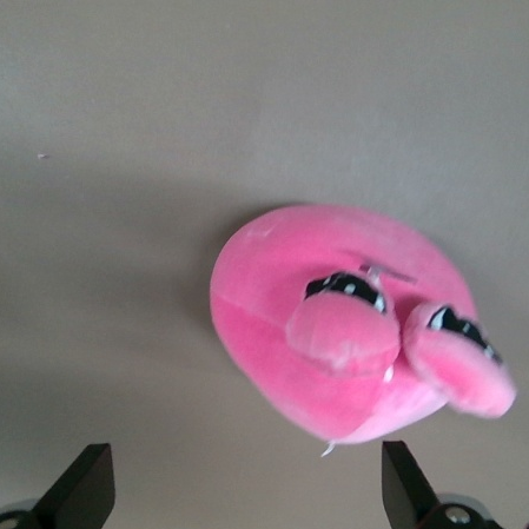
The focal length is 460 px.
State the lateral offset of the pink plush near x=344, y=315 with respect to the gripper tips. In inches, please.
1.6 inches to the right, approximately.
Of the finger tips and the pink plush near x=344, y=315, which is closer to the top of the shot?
The pink plush near x=344, y=315 is nearer the top of the shot than the finger tips.
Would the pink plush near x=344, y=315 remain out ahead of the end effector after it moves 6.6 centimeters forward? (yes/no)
No
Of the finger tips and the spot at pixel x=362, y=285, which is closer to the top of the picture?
The spot at pixel x=362, y=285 is nearer the top of the picture than the finger tips.
